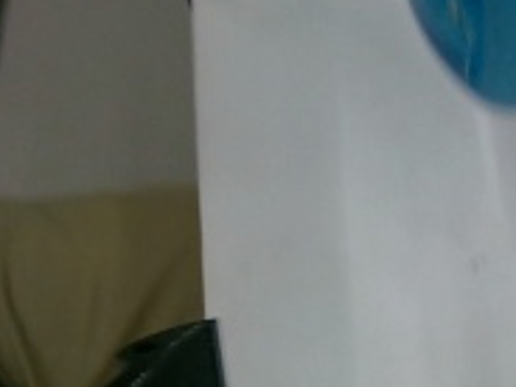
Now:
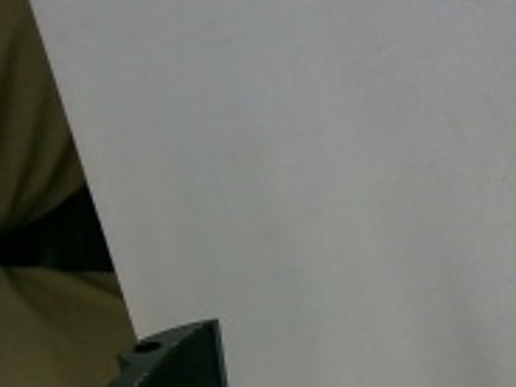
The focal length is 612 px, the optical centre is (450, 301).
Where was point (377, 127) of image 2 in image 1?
out of view
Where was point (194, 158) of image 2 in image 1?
out of view
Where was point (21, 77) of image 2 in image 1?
[162, 301]
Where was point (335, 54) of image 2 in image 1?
out of view
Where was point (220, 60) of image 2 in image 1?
[375, 380]
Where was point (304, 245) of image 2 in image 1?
out of view
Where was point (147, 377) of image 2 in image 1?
on the gripper
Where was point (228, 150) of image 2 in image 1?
out of view
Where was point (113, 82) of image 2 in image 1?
out of view
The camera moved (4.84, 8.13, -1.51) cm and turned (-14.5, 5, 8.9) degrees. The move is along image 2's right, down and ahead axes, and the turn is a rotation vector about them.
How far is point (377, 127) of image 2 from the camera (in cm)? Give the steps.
In image 1: out of view, so can't triangulate
Depth ≈ 26.5 cm
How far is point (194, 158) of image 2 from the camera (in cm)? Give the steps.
In image 1: out of view, so can't triangulate
Depth ≈ 26.3 cm
